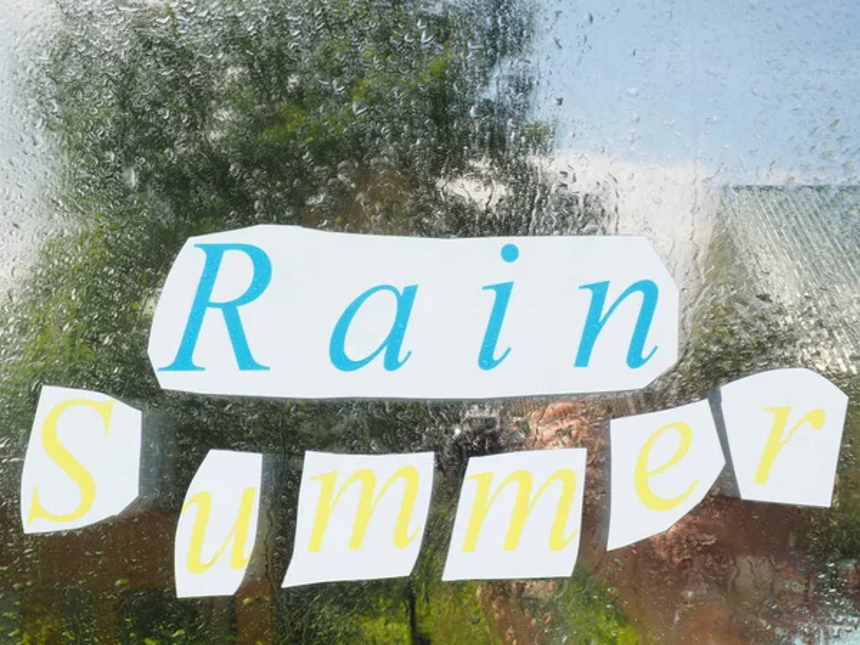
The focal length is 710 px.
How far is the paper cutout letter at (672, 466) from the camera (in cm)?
33.2
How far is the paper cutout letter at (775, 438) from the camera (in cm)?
33.8
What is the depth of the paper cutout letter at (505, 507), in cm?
32.9
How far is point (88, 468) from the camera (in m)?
0.319
